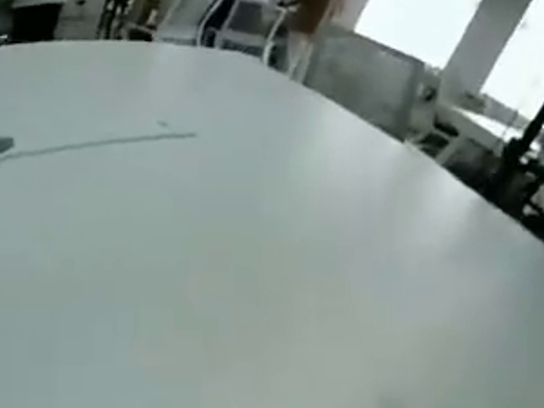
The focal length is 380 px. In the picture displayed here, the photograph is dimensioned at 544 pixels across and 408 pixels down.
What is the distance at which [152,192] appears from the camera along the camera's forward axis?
331mm

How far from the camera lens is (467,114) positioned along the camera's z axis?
1.974m

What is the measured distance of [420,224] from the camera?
428 millimetres

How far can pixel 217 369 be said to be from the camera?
7.78 inches

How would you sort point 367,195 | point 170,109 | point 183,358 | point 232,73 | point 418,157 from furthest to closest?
point 232,73 > point 418,157 > point 170,109 > point 367,195 > point 183,358

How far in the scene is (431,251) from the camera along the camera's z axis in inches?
14.93

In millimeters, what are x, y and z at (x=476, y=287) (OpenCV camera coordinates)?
(205, 84, 341)

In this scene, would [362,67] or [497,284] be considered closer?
[497,284]

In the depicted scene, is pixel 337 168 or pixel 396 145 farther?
pixel 396 145

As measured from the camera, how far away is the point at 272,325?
235 millimetres

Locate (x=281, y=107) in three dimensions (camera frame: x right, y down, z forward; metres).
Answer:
(0.009, -0.170, 0.668)

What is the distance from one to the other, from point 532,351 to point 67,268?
0.388 meters

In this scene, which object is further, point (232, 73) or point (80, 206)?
point (232, 73)

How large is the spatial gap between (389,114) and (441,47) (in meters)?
3.592

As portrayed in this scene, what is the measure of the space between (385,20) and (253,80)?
4685 millimetres

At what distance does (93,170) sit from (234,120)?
25.2cm

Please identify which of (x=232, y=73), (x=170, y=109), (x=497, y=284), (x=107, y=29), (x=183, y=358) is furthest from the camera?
(x=107, y=29)

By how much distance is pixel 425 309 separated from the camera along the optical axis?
0.289 m

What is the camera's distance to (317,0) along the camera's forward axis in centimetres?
299.6

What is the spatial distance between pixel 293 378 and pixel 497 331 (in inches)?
8.20

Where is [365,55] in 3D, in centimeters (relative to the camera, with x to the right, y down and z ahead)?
(32.0, -57.5, 135.5)

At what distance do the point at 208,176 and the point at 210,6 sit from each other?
104.30 inches

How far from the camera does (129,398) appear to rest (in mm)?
167
